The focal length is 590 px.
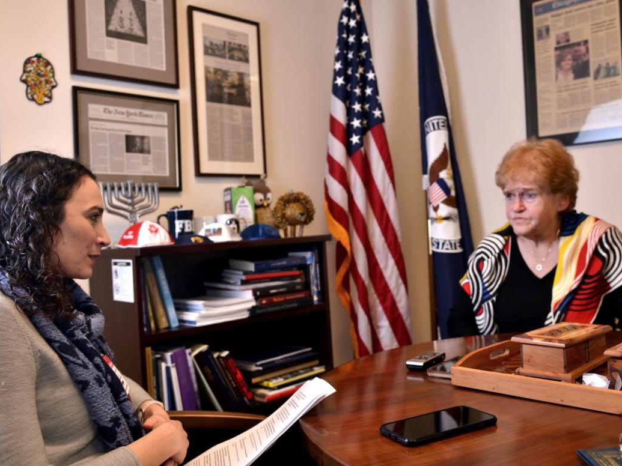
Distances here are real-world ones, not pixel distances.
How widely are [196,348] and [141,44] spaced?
123 cm

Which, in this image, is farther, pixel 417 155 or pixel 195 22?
pixel 417 155

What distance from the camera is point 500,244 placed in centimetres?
204

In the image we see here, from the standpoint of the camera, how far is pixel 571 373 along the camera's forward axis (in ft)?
3.73

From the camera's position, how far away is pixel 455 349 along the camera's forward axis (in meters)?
1.58

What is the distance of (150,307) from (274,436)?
1.02 meters

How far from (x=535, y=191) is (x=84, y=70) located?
1.68m

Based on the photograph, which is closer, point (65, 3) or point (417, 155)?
point (65, 3)

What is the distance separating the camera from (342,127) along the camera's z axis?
9.45ft

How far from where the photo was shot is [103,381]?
1120 millimetres

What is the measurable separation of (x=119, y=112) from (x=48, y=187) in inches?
48.9

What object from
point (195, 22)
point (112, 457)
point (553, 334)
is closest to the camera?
point (112, 457)

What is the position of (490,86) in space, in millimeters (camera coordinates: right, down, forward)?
(888, -723, 2866)

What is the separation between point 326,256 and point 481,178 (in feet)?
3.32

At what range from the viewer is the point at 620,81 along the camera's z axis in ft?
7.96

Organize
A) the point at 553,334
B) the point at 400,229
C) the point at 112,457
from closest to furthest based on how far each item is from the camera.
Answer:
the point at 112,457 → the point at 553,334 → the point at 400,229

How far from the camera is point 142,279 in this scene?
1.93 metres

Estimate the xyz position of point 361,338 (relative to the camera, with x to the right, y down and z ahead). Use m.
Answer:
(0.25, 0.52, 2.87)

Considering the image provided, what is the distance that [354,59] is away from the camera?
290 cm

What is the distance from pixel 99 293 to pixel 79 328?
986mm

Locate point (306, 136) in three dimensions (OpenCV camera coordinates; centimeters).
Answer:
(-2, -49, 300)

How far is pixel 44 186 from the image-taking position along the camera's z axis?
3.66ft

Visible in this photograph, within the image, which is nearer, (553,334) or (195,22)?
(553,334)
